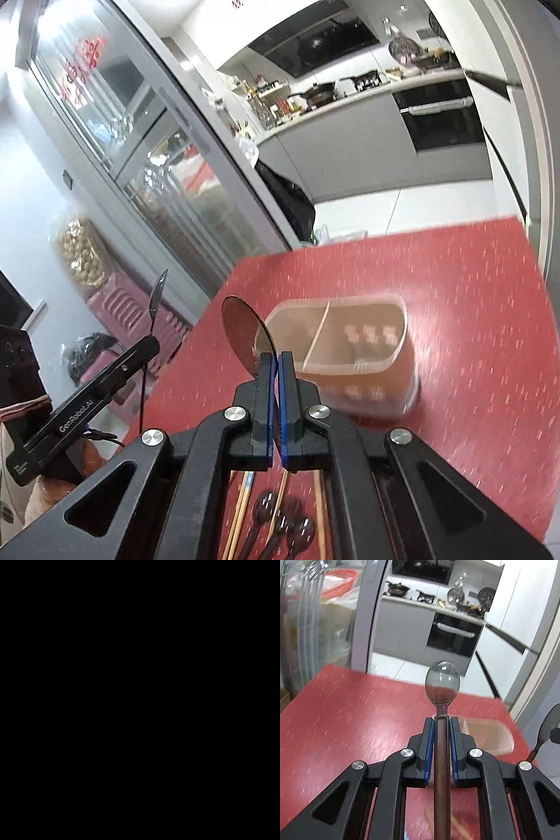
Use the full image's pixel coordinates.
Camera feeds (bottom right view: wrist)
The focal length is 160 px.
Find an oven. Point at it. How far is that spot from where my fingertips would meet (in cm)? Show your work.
Where the fingertips would meet: pixel (442, 722), depth ~ 13.1 cm
Oven: pixel (452, 633), depth ~ 187.9 cm
Ahead = object depth - fingertip depth = 187.9 - 13.1 = 174.8 cm
Right of the fingertips ~ 13.0 cm
Down from the fingertips ~ -61.3 cm
Straight-line distance = sqrt(ahead**2 + right**2 + down**2) = sqrt(174.8**2 + 13.0**2 + (-61.3)**2) = 185.7 cm
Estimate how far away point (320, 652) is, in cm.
58.9
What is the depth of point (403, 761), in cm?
7.2
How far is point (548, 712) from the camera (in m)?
0.56
